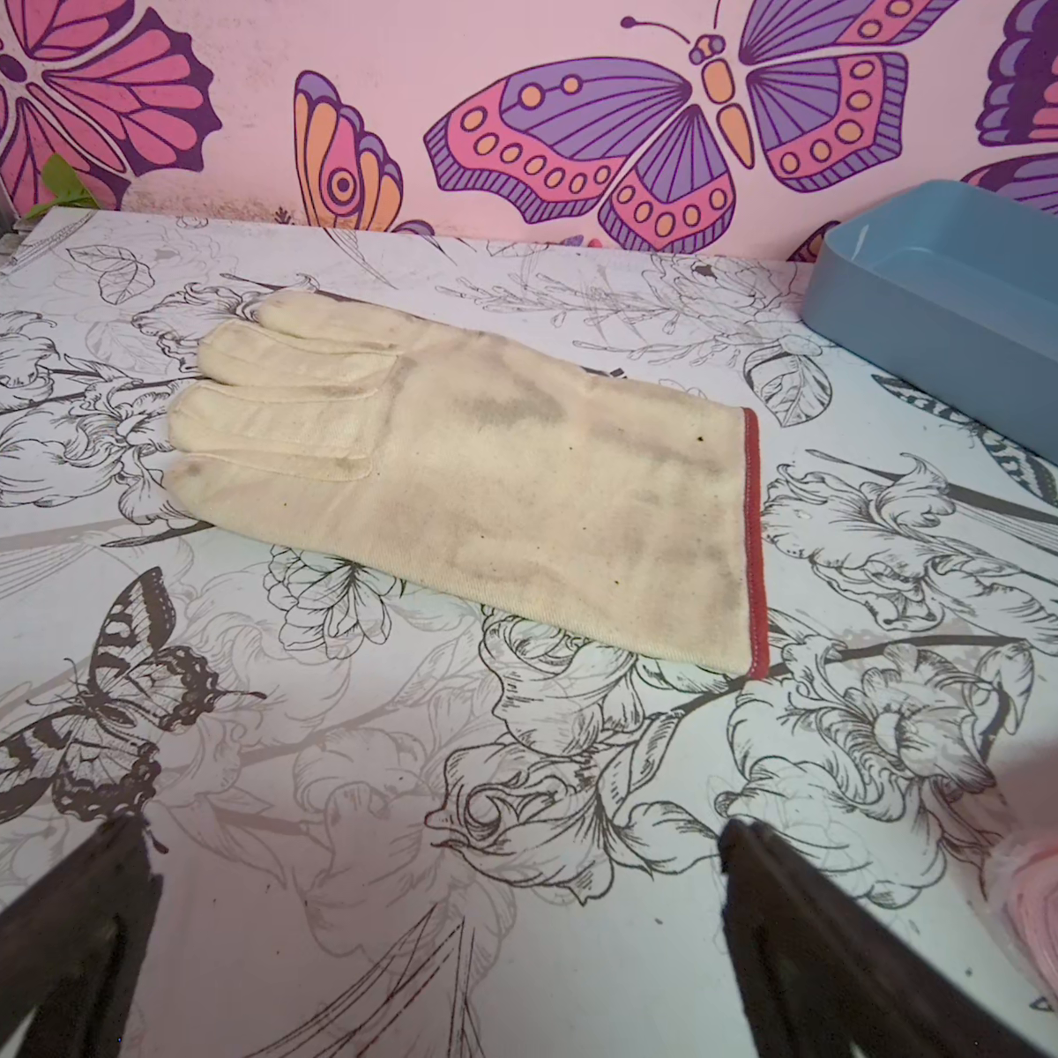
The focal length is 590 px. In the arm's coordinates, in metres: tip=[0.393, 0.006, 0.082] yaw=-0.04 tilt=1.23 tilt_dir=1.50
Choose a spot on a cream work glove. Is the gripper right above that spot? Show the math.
Cream work glove: pixel (383, 438)
Going straight down, the gripper lands at: (423, 948)
Gap right in the image ≈ -0.019 m
Gap up in the image ≈ 0.156 m
Image right, in the arm's axes = (cos(yaw), sin(yaw)) = (cos(-0.04), sin(-0.04)) = (0.999, -0.040)
Image up, in the arm's axes = (-sin(yaw), cos(yaw)) = (0.040, 0.999)
Move = gap right × image right + gap up × image up = -0.019 × (0.999, -0.040) + 0.156 × (0.040, 0.999) = (-0.013, 0.157) m
Goal = tip + move = (0.393, 0.006) + (-0.013, 0.157) = (0.380, 0.163) m
Length of the move = √((-0.013)² + 0.157²) = 0.158 m
Lined up (within 0.02 m)? 0.158 ≥ 0.02, so no
